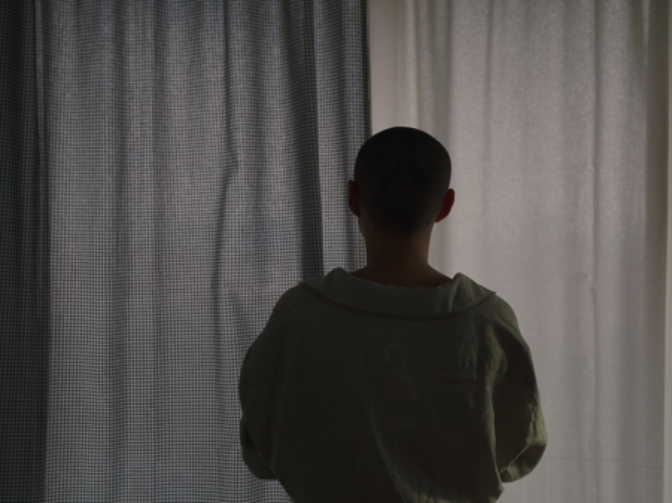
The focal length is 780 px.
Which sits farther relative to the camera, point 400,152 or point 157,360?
point 157,360

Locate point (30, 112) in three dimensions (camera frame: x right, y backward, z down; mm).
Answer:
(-659, -1707, -301)

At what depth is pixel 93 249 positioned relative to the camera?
172 cm

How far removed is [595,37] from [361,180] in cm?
102

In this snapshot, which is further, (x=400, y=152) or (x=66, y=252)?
(x=66, y=252)

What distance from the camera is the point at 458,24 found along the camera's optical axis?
72.6 inches

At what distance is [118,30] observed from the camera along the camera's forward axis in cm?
174

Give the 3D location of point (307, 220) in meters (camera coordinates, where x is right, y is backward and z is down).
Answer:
(-0.06, -1.71, -0.07)

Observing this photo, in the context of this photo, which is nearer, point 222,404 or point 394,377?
point 394,377

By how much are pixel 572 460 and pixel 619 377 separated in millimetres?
222

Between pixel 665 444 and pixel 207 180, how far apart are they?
1215 mm

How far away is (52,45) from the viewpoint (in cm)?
171

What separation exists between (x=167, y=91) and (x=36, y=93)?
0.91 feet

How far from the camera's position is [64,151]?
1720mm

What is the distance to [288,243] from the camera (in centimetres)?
171

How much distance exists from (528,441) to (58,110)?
122cm

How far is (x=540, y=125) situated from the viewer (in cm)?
181

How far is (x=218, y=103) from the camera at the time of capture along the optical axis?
1.74 m

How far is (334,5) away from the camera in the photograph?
1.72m

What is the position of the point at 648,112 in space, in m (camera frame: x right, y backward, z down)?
(0.72, -1.79, -0.32)

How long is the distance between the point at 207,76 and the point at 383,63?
0.42 m
